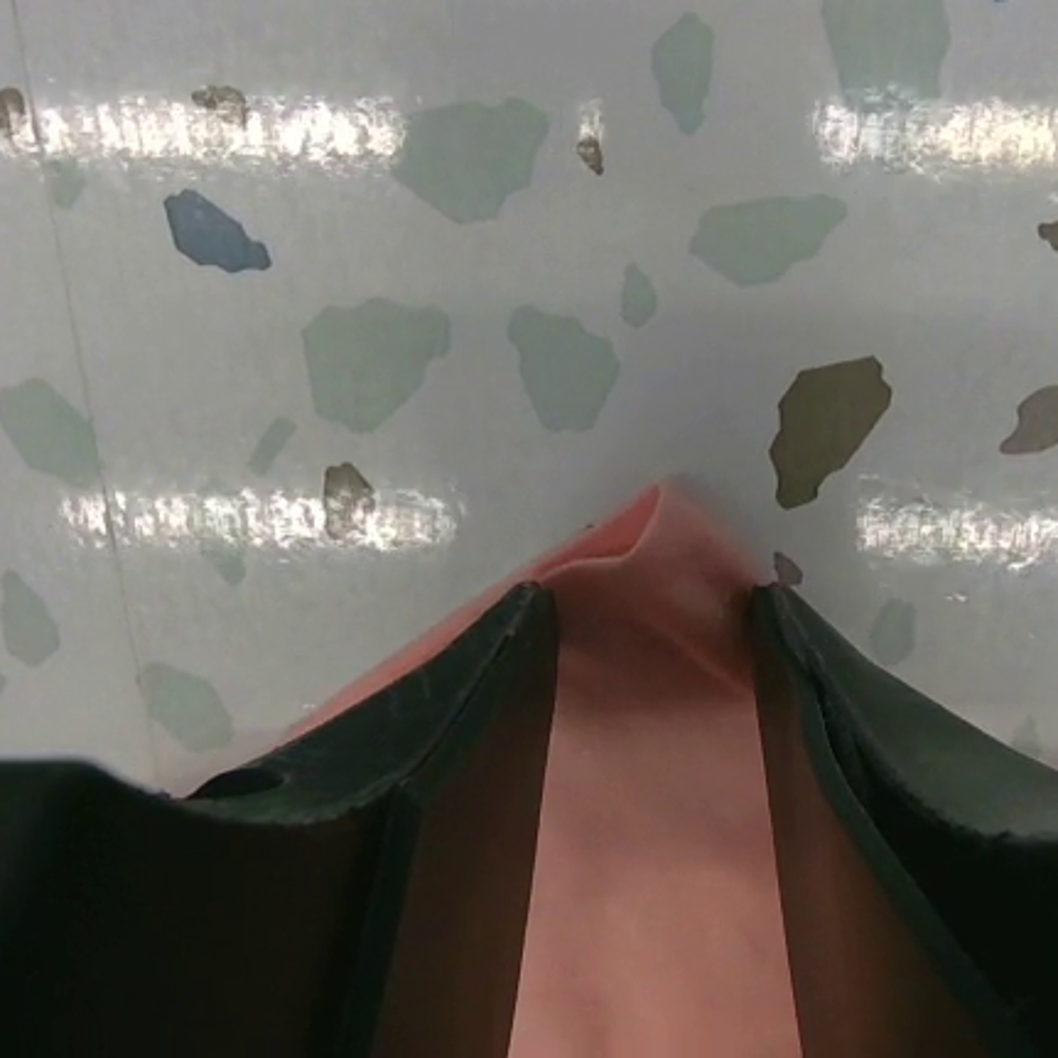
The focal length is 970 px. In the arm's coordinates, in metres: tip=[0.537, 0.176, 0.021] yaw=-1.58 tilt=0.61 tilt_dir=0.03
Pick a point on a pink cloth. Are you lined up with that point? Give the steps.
Pink cloth: at (656, 936)
Going straight down, the gripper lands at: (648, 600)
Error right in the picture ≈ 0.001 m
Error up in the picture ≈ -0.064 m
Picture right, in the arm's axes = (cos(yaw), sin(yaw)) = (cos(-1.58), sin(-1.58)) = (-0.009, -1.000)
Picture up, in the arm's axes = (-sin(yaw), cos(yaw)) = (1.000, -0.009)
Move = error right × picture right + error up × picture up = 0.001 × (-0.009, -1.000) + (-0.064) × (1.000, -0.009) = (-0.064, 0.000) m
Target = tip + move = (0.537, 0.176) + (-0.064, 0.000) = (0.473, 0.176) m
Distance to move = √((-0.064)² + 0.000²) = 0.064 m
Lined up (within 0.02 m)? 0.064 ≥ 0.02, so no
